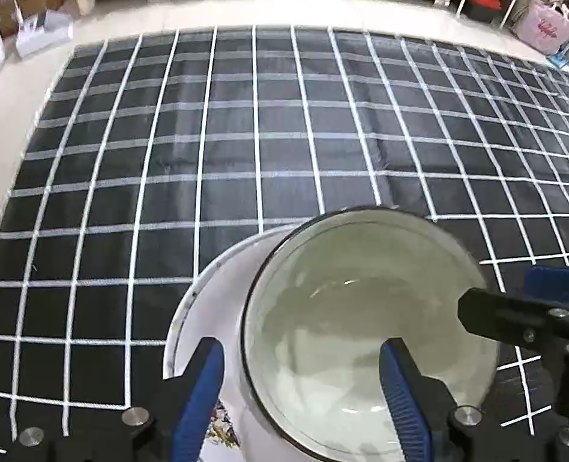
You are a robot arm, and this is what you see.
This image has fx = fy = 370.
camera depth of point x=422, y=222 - 143mm.
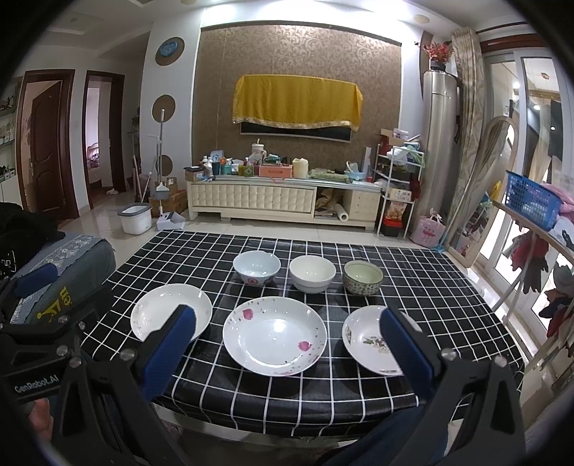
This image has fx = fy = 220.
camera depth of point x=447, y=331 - 392mm.
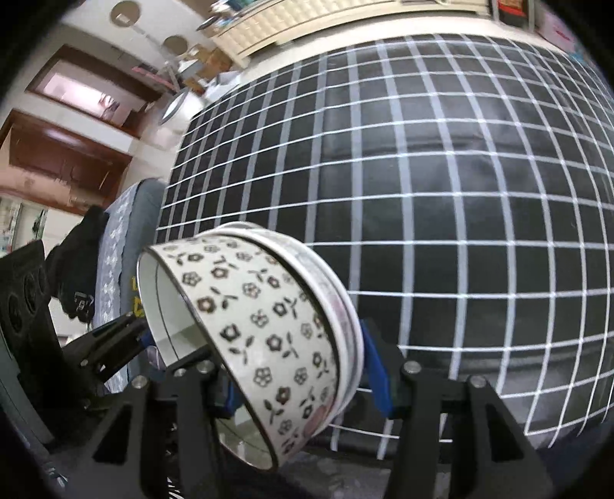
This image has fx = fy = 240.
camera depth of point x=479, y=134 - 171mm.
